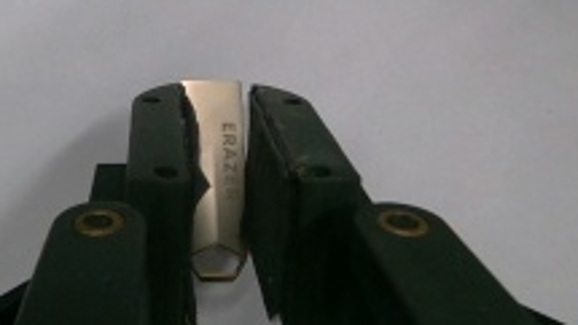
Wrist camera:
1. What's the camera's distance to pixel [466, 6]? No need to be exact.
Approx. 15 centimeters
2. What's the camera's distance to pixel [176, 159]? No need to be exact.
Approx. 8 centimeters
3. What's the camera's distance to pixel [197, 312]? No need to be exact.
Approx. 11 centimeters
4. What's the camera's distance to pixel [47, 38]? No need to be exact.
Approx. 11 centimeters
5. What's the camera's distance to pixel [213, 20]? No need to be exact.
Approx. 13 centimeters
